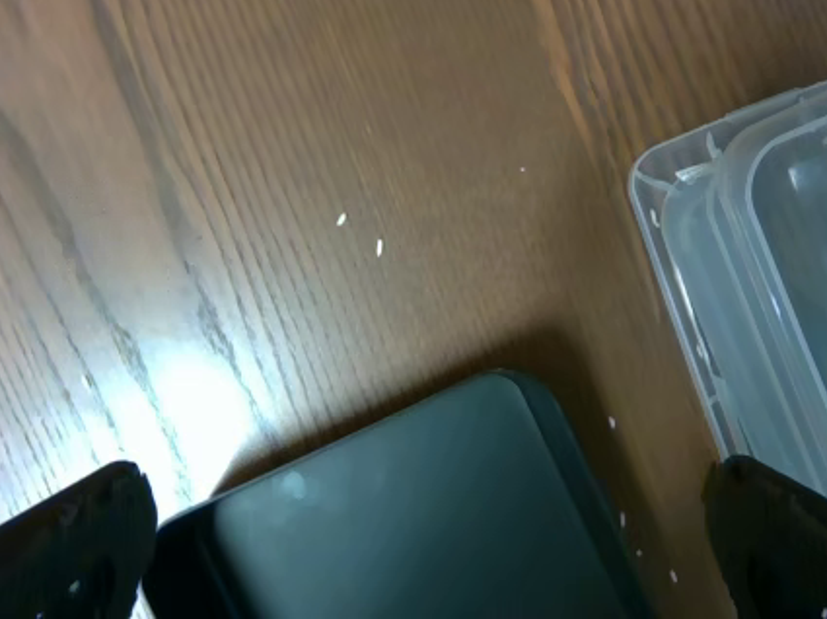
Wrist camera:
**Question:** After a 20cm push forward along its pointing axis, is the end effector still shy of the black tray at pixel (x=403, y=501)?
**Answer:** no

